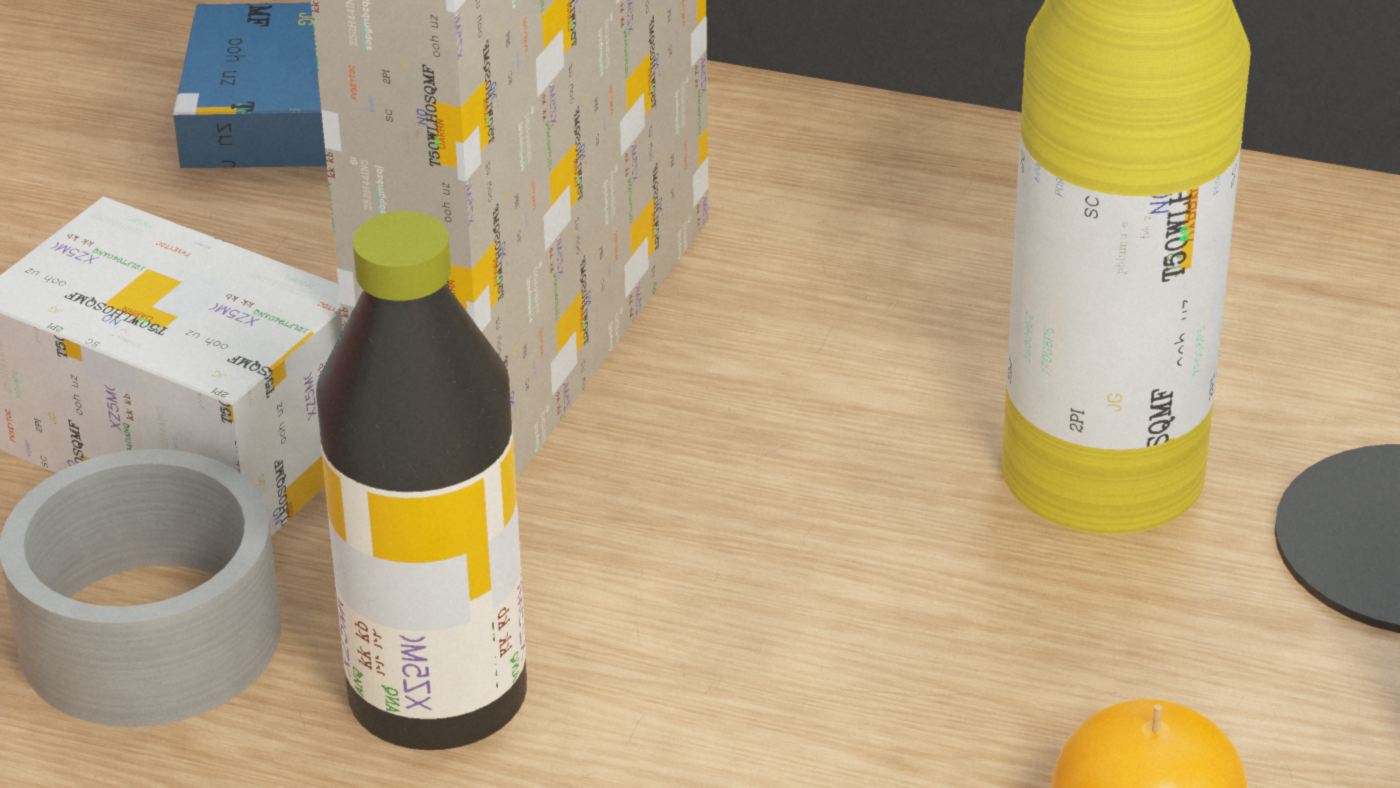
If you stretched a string from the box at (250, 88) straight to the spot at pixel (1126, 395), how long would it be? Tell me briefly. Answer: Approximately 0.43 metres.
Which object has the greater depth, the box at (250, 88) or the bottle at (421, 499)? Tell me briefly. Answer: The more distant is the box.
what's the real distance the spot at pixel (882, 540) to the bottle at (421, 499)
Tell me briefly. Answer: It comes to 0.22 metres.
